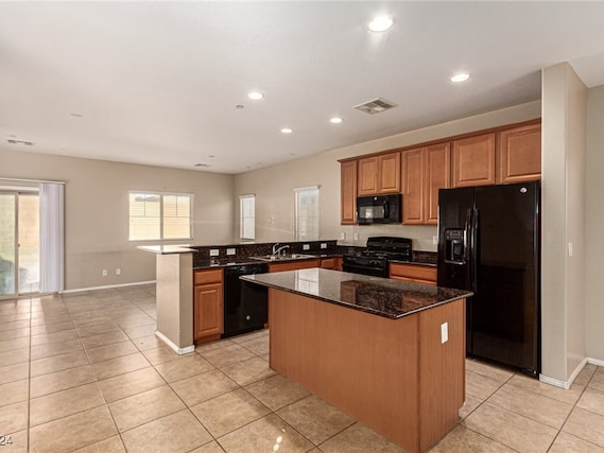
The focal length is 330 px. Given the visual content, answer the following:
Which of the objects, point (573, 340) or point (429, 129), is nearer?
point (573, 340)

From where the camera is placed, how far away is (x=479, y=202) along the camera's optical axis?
10.7ft

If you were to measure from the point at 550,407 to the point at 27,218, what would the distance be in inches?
309

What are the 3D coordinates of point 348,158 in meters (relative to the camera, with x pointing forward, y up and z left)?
(5.23, 1.07, -0.73)

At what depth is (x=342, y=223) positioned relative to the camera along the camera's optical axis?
5446mm

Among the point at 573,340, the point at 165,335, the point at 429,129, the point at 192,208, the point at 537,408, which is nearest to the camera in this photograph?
the point at 537,408

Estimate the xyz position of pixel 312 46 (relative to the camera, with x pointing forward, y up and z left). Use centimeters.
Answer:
(244, 133, -8)

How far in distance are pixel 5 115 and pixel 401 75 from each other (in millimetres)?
4608

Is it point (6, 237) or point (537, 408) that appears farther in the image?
point (6, 237)

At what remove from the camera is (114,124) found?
14.1 ft

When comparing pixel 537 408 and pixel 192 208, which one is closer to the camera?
pixel 537 408

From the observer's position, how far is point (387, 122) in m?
4.37

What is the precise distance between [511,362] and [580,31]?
8.84 ft

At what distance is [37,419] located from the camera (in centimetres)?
224

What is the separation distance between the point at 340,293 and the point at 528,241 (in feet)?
6.28

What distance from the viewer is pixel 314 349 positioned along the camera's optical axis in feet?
8.44

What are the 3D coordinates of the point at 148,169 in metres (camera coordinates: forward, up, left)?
(7.26, 1.28, 3.46)

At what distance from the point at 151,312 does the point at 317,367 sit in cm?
344

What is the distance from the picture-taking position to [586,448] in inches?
81.2

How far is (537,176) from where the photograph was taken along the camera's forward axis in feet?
11.0

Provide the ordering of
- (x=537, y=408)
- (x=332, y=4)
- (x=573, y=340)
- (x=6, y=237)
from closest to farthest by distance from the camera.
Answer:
1. (x=332, y=4)
2. (x=537, y=408)
3. (x=573, y=340)
4. (x=6, y=237)

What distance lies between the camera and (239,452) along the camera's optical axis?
76.6 inches

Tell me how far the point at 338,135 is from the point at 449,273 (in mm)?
2608
